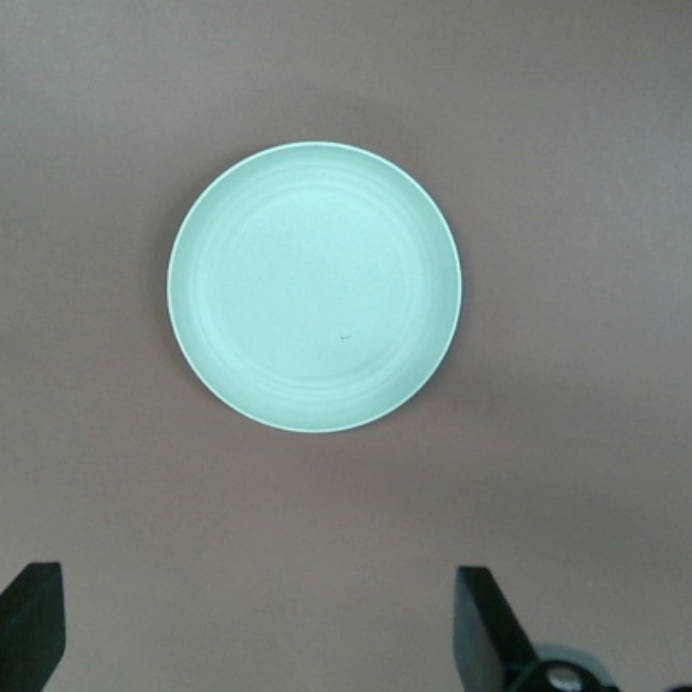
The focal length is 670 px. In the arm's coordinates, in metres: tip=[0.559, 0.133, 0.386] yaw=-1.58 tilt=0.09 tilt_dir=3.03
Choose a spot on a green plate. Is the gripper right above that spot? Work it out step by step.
Green plate: pixel (312, 288)
Spot straight below the gripper: (295, 318)
Error right in the picture: about 0.014 m
Error up in the picture: about 0.024 m
Picture right, in the arm's axes = (cos(yaw), sin(yaw)) = (cos(-1.58), sin(-1.58)) = (-0.009, -1.000)
Picture up, in the arm's axes = (-sin(yaw), cos(yaw)) = (1.000, -0.009)
Move = error right * picture right + error up * picture up = 0.014 * (-0.009, -1.000) + 0.024 * (1.000, -0.009) = (0.024, -0.014) m
Goal = tip + move = (0.559, 0.133) + (0.024, -0.014) = (0.583, 0.119) m
Distance to move = sqrt(0.024^2 + (-0.014)^2) = 0.028 m
Lined up (within 0.02 m)? 0.028 >= 0.02, so no
